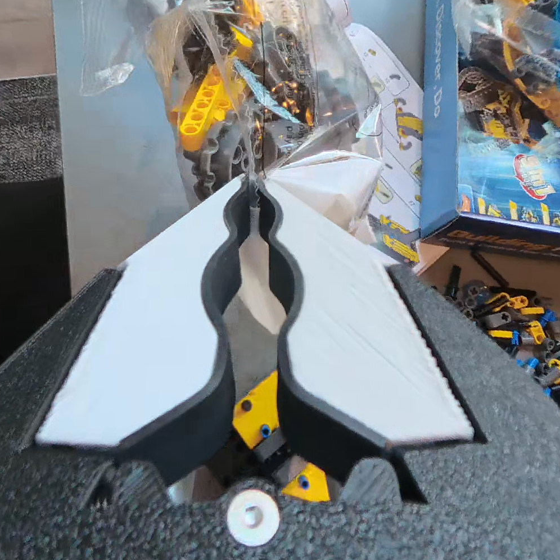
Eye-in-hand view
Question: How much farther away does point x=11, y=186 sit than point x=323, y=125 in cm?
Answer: 29.4

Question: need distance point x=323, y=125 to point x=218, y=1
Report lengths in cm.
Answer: 4.9

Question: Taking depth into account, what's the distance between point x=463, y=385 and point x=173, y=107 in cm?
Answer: 12.1

